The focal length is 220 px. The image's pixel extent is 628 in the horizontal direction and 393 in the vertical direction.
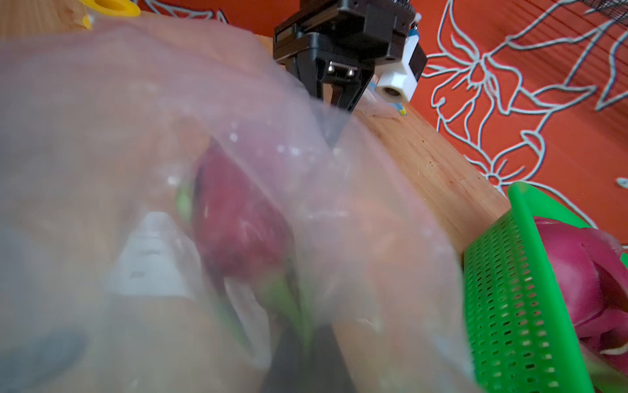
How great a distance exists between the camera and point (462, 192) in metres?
0.413

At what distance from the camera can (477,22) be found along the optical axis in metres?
0.481

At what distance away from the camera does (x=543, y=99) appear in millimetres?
437

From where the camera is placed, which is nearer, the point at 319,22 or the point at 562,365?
the point at 562,365

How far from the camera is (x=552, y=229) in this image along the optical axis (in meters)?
0.217

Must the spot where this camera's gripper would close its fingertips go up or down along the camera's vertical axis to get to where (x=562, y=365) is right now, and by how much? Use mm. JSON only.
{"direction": "down", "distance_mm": 36}

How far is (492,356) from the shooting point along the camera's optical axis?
170 mm

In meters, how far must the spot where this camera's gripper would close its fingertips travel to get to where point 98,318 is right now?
0.119

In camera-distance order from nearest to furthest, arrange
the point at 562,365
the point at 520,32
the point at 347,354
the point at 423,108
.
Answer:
the point at 562,365, the point at 347,354, the point at 520,32, the point at 423,108

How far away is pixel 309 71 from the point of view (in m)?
0.196

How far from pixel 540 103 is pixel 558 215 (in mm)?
313

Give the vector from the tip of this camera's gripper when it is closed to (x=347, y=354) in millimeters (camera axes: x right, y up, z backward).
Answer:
(30, -66, -74)

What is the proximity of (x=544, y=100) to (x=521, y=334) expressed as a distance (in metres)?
0.500

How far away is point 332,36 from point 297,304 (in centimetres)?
20.7

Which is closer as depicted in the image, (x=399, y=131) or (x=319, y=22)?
(x=319, y=22)

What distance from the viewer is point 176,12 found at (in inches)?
15.28

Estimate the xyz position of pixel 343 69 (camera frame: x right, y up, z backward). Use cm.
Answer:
(3.3, 10.6, -20.4)

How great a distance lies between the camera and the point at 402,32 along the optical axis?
17.2 cm

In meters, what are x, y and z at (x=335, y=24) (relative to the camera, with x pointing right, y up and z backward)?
(0.022, 0.121, -0.171)

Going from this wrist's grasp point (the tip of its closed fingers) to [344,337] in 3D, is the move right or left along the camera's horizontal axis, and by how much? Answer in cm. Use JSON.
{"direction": "right", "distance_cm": 2.9}

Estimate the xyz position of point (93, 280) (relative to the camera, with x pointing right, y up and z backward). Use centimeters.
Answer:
(-12.4, -4.8, -12.8)

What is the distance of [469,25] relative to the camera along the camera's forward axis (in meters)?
0.490

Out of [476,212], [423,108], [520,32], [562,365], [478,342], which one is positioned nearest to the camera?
[562,365]

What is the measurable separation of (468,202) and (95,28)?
59.1cm

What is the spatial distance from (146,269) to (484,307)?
11.01 inches

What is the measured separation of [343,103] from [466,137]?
474 mm

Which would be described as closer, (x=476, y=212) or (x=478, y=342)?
(x=478, y=342)
